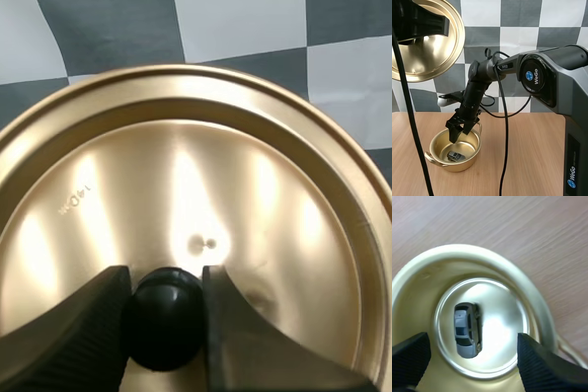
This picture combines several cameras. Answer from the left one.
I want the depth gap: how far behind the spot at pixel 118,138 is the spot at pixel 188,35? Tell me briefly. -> Around 12.8in, I think.
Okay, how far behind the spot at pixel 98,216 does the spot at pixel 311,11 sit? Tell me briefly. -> The spot at pixel 311,11 is farther by 12.5in.
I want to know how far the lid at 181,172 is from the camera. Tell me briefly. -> Maybe 6.1in.
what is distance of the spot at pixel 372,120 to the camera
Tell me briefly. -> 21.1in from the camera.
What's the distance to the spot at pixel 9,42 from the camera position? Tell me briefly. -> The camera is 18.8in from the spot at pixel 9,42.
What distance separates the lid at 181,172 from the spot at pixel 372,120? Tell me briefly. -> I'd say 18.3in.
